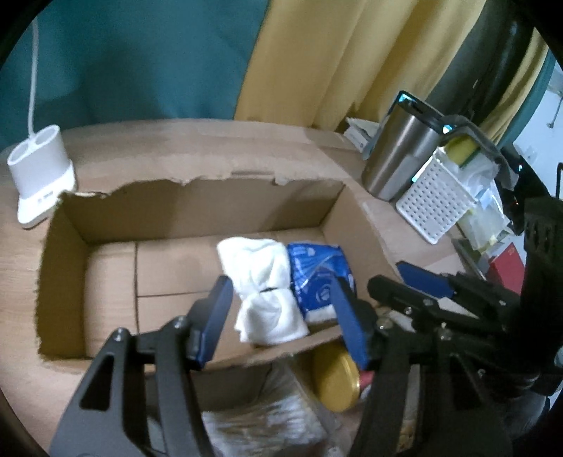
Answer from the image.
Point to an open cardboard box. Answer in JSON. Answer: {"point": [197, 207]}
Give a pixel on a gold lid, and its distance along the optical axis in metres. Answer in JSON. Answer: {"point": [336, 380], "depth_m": 0.111}
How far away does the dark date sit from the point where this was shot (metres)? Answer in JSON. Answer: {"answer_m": null}
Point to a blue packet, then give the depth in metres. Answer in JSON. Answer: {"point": [317, 278], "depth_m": 0.176}
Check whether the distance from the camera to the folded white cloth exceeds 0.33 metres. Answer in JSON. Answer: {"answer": false}
